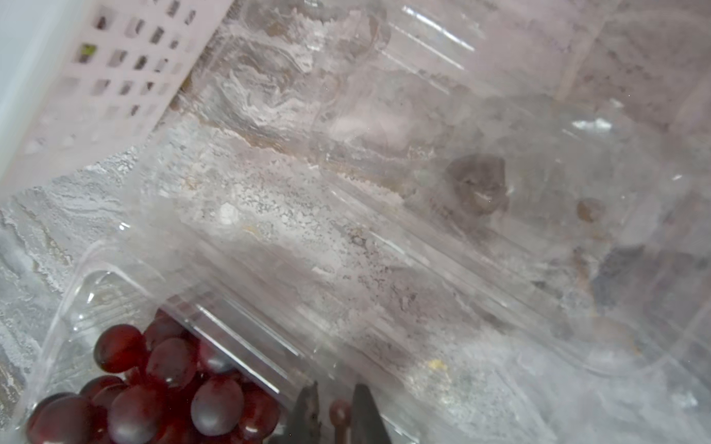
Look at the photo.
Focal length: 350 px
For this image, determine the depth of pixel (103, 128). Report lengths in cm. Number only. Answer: 12.1
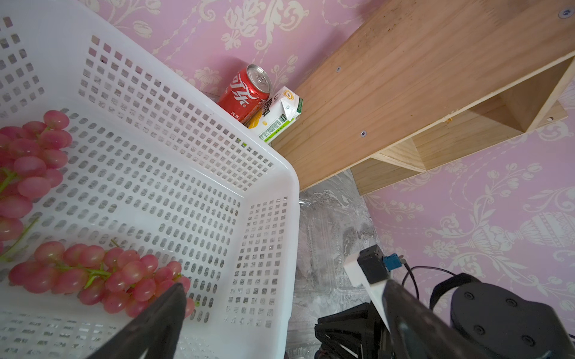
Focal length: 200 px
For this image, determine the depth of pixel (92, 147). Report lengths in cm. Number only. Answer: 24.4
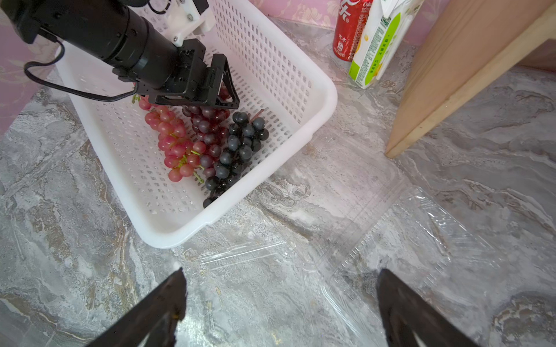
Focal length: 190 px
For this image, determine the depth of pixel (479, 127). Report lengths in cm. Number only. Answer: 30.8
